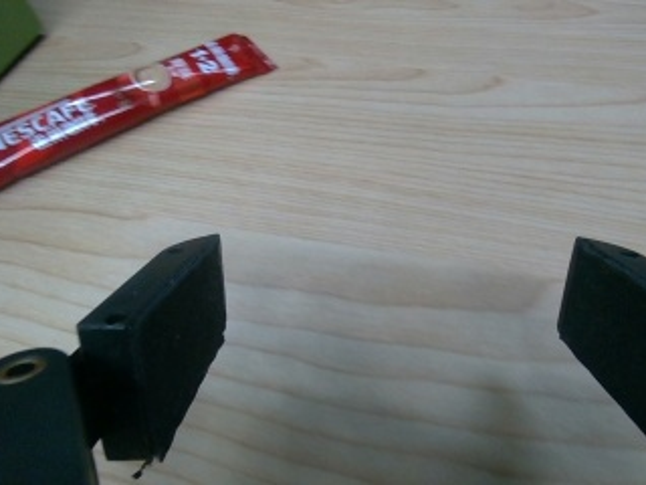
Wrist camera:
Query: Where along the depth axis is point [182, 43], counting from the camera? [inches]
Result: around 8.5in
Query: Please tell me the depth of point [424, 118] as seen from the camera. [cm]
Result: around 17.4cm
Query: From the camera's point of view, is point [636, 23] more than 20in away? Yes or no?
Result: no
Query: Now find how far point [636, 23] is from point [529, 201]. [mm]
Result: around 133mm
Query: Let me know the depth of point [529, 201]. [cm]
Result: around 14.8cm
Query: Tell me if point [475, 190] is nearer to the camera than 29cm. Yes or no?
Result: yes
